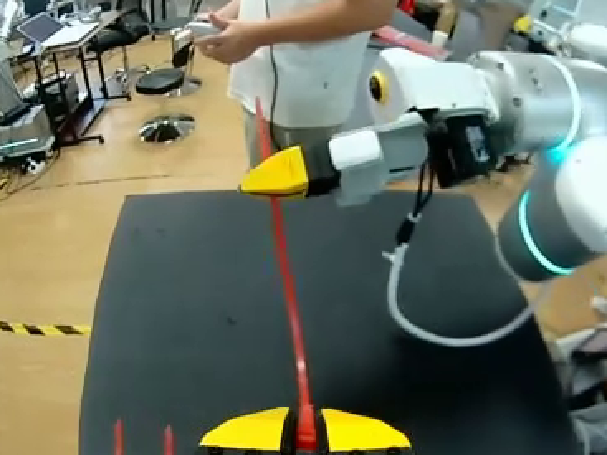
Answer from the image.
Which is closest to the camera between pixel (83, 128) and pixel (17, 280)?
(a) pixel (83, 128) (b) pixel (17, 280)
(b) pixel (17, 280)
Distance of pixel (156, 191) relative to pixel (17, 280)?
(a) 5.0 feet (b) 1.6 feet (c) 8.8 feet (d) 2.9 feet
(d) 2.9 feet
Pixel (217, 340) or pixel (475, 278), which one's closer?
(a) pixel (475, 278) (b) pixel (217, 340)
(b) pixel (217, 340)
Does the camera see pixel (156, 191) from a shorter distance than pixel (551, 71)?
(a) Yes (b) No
(b) No
